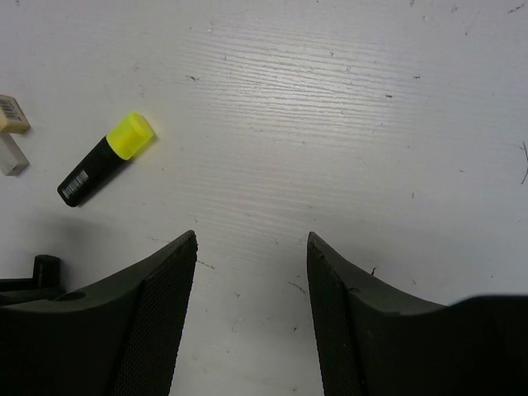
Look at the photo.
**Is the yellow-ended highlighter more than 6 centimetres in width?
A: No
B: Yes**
A

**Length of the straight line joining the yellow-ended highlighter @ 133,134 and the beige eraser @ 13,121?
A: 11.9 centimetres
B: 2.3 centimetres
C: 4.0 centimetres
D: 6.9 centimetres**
A

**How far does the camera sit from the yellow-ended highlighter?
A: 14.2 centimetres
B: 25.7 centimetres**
B

